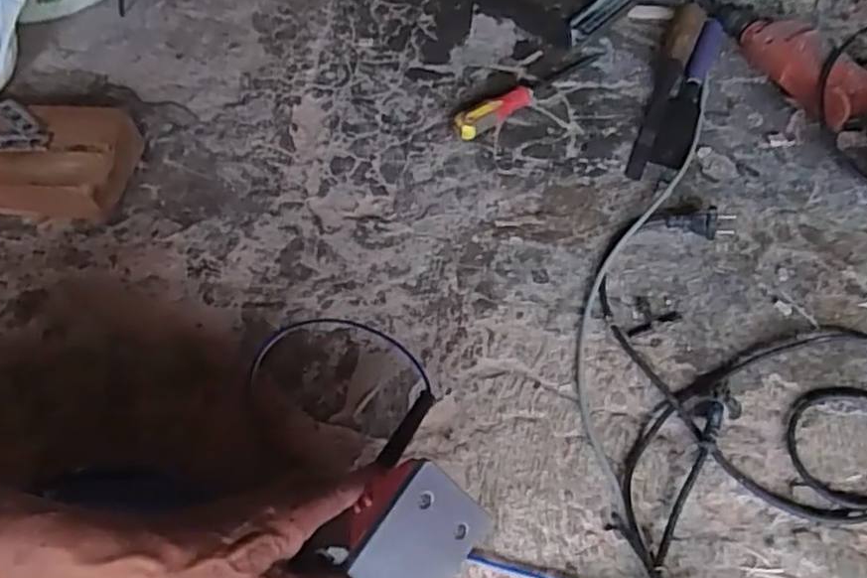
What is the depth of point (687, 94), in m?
0.826
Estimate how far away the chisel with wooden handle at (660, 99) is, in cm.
83.6
